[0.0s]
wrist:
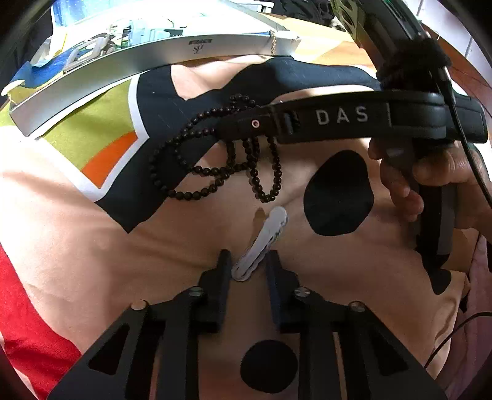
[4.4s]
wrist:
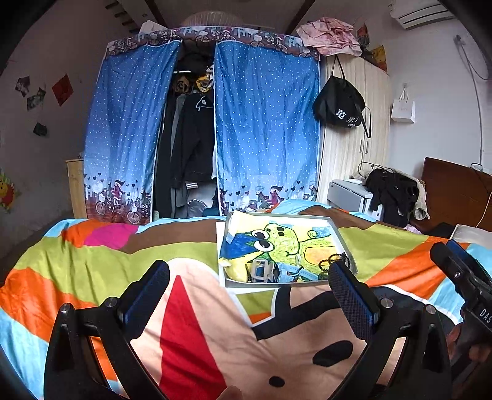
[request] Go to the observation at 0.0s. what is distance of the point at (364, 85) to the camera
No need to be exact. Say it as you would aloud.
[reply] nineteen centimetres
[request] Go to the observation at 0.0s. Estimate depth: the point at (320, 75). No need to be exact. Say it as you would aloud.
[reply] eighteen centimetres
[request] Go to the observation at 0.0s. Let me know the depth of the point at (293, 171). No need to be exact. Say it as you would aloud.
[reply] fourteen centimetres
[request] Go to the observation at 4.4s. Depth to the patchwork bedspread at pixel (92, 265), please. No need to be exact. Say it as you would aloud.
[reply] thirty-nine centimetres
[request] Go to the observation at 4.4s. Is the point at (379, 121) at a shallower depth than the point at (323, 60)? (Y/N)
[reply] N
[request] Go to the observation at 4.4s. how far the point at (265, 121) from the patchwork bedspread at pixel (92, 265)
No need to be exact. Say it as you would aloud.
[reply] one hundred eleven centimetres
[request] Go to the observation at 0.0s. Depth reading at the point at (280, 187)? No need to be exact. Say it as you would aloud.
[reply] thirteen centimetres
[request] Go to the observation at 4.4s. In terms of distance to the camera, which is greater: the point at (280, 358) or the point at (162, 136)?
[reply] the point at (162, 136)
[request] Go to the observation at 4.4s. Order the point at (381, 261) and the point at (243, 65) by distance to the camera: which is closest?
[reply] the point at (381, 261)
